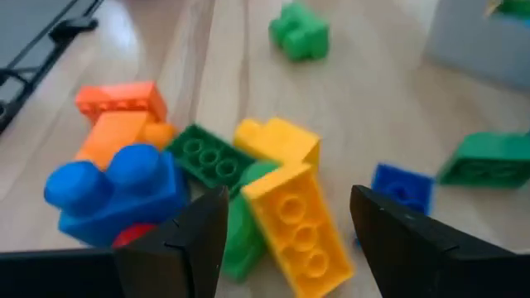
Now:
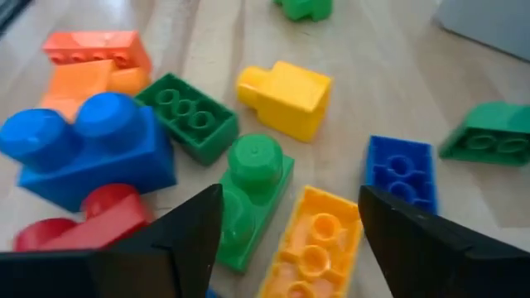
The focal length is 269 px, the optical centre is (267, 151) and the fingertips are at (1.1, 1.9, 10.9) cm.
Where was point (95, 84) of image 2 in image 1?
[122, 134]
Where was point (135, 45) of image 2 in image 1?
[153, 94]
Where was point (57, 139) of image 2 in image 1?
[94, 188]
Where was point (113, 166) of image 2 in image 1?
[139, 209]
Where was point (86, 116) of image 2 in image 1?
[118, 166]
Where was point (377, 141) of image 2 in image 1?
[382, 169]
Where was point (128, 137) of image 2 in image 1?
[153, 183]
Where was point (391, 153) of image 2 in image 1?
[394, 180]
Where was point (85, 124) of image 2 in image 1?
[119, 176]
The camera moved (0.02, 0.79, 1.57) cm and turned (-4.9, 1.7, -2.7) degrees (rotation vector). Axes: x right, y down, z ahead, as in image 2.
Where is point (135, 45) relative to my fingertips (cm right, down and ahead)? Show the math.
In image 1: (153, 94)
Lens distortion: small
Without the rotation = (153, 94) rotated by (4.9, -1.7, 2.7) degrees = (144, 63)
Disparity in y = 63 - 45 = 18 px
Pixels from centre = 63 - 151 = -88 px
Depth = (focal length * move down - pixels from centre * move ahead) / disparity = (269 * 0.79 - (-88) * 1.57) / 18 = (212.51 - (-138.16)) / 18 = 350.67 / 18 = 19.5 cm
Right of the camera: about -9.7 cm
Down from the camera: about -7.8 cm
Offset = (right, down, depth) - fingertips = (-9.7, -7.8, 19.5) - (1.1, 1.9, 10.9) = (-10.8, -9.7, 8.6) cm
If I closed now, would that point be between the fingertips? no
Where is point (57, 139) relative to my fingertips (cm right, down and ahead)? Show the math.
In image 1: (94, 188)
Lens distortion: small
Without the rotation = (94, 188) rotated by (4.9, -1.7, 2.7) degrees = (83, 157)
Disparity in x = 83 - 57 = 26 px
Pixels from centre = 83 - 267 = -184 px
Depth = (focal length * move right - pixels from centre * move ahead) / disparity = (269 * 0.02 - (-184) * 1.57) / 26 = (5.38 - (-288.88)) / 26 = 294.26 / 26 = 11.3 cm
Right of the camera = (x - centre x) * depth / focal length = (57 - 267) * 11.3 / 269 = -8.8 cm
Down from the camera = (y - centre y) * depth / focal length = (139 - 151) * 11.3 / 269 = -0.5 cm
Offset = (right, down, depth) - fingertips = (-8.8, -0.5, 11.3) - (1.1, 1.9, 10.9) = (-9.9, -2.4, 0.4) cm
If I closed now, would that point be between the fingertips? no
